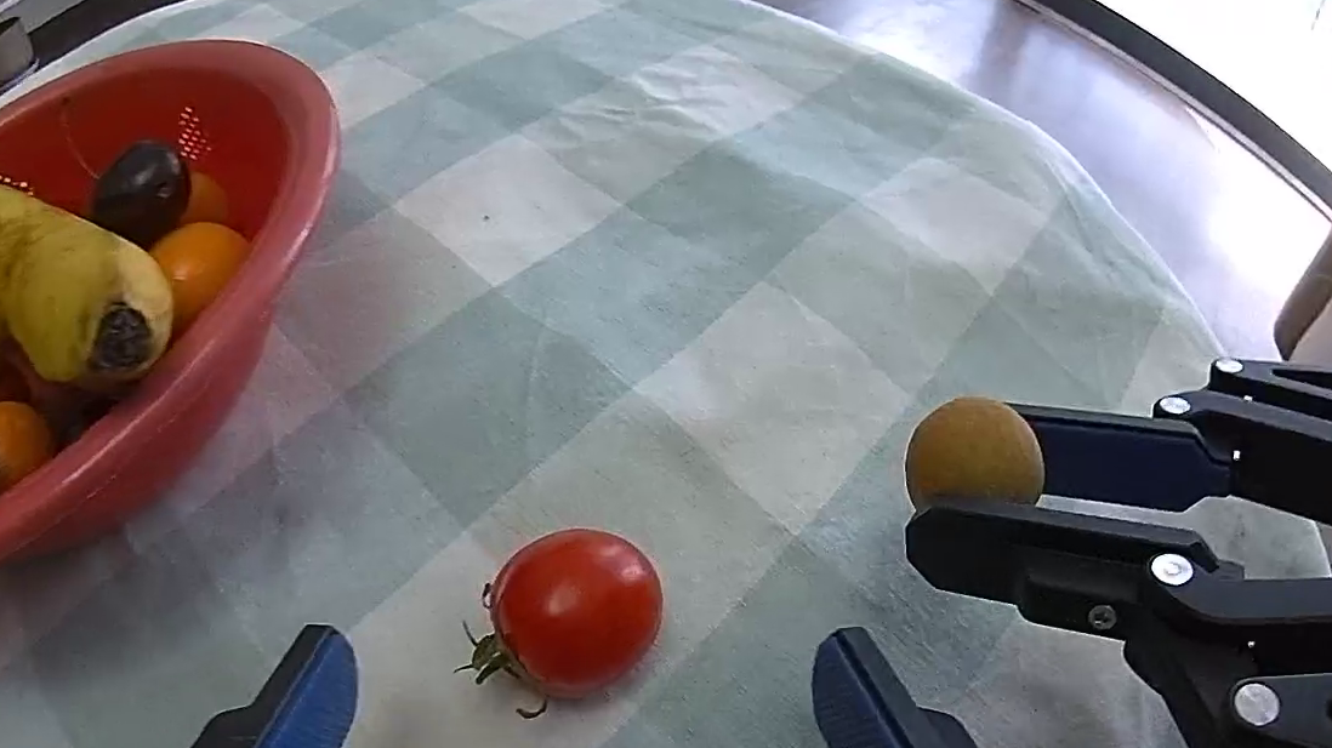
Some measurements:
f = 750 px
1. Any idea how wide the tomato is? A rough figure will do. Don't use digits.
Four centimetres
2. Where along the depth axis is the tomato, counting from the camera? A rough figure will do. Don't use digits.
Fourteen centimetres
